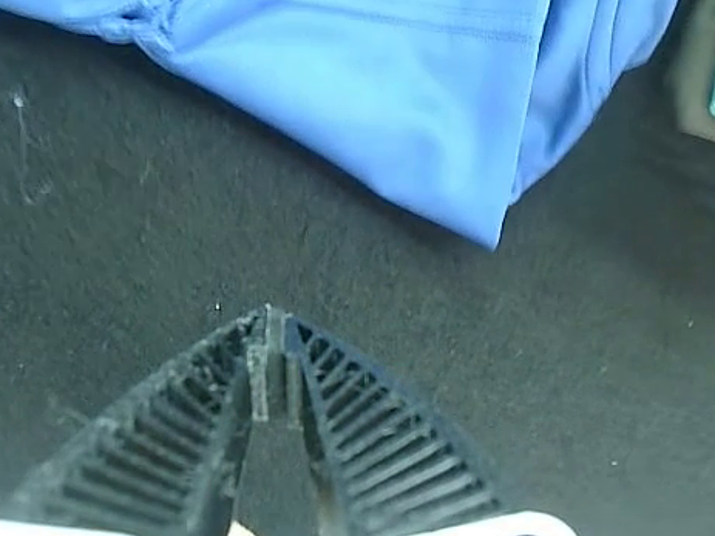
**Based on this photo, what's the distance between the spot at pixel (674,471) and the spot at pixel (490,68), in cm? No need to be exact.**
It comes to 18 centimetres.

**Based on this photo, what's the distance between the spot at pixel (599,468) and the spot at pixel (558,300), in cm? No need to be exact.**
It comes to 7 centimetres.

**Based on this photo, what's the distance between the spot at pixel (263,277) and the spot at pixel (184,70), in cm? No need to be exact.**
It comes to 8 centimetres.

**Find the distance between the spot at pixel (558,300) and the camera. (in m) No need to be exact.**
It's 0.27 metres away.

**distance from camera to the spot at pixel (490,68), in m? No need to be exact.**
Roughly 0.23 metres from the viewpoint.

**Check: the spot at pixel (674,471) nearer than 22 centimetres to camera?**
no

